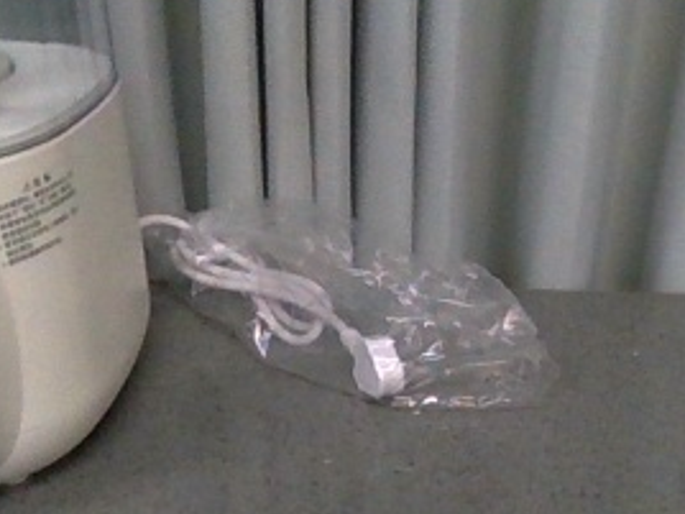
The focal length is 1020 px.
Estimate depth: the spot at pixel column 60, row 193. 428 mm
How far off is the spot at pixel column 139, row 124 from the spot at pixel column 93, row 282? 195 mm
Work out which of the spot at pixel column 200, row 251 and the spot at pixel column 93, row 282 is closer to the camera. the spot at pixel column 93, row 282
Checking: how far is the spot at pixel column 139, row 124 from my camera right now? 633 mm
